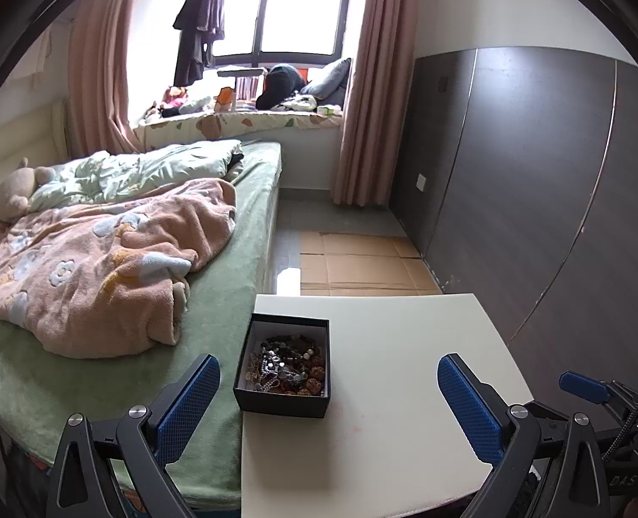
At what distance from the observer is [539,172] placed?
0.57m

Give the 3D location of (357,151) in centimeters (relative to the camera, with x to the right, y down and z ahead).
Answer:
(24.3, -69.1, 156.9)

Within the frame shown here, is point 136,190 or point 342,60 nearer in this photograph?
point 136,190

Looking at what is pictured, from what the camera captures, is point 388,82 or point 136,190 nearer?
point 136,190

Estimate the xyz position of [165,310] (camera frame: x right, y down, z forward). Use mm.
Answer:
(-219, 69, 320)

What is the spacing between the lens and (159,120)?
1.49 meters

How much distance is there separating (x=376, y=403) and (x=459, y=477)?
0.507 feet

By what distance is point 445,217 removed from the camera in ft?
3.83

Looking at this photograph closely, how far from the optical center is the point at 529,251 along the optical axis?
64.0 cm

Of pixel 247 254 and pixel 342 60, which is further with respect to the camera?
pixel 342 60

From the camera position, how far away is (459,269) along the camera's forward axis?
104.2cm

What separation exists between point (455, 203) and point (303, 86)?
162.5cm

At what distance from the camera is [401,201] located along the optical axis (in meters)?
1.70

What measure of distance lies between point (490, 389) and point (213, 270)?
495mm

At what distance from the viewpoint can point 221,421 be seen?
0.25 m

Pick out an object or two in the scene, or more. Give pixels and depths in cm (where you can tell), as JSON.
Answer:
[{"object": "small black open box", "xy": [282, 403], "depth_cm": 24.8}, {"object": "dark wardrobe wall", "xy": [536, 175], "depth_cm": 58.8}, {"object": "bed", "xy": [223, 322], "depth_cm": 38.4}, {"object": "white table", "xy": [410, 365], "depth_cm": 34.5}, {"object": "pink blanket", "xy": [100, 271]}]

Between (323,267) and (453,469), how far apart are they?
1091 millimetres

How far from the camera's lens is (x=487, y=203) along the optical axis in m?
0.85
